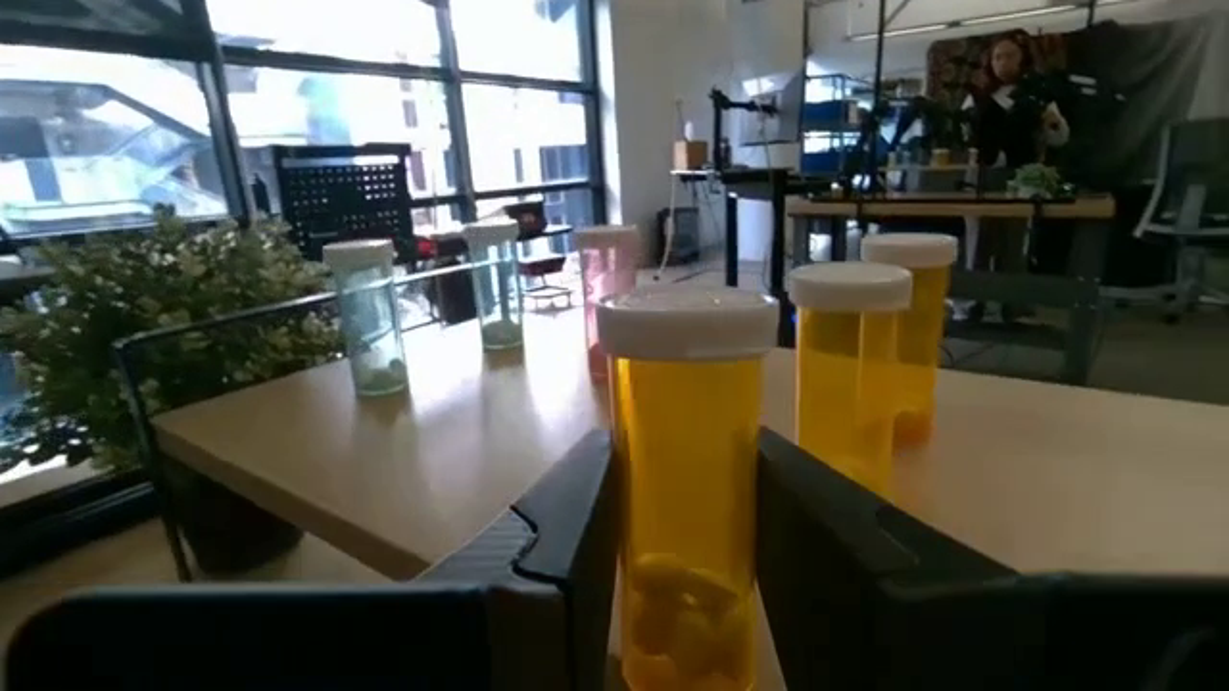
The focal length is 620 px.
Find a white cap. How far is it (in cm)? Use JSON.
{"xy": [667, 323], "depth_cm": 8.1}
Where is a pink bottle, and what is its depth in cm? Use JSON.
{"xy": [607, 242], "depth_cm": 24.8}
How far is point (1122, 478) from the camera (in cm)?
16.6
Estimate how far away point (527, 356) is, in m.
0.299
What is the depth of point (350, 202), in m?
2.051
